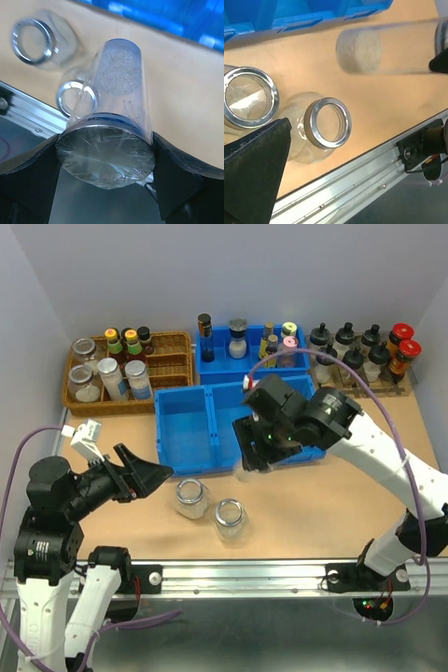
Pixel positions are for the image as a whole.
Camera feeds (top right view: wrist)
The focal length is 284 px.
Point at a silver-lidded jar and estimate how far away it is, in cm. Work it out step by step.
Position in the image: (384, 47)
Edge pixels: (393, 22), (399, 74)
Apparent span = sqrt((399 - 393)^2 + (74 - 22)^2) = 52 px
Actual span: about 6.2 cm
Distance = focal length * actual span / apparent span = 284 * 6.2 / 52 = 33.9 cm
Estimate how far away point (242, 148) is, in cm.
10.1
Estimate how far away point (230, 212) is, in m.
0.091
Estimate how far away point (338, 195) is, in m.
0.490
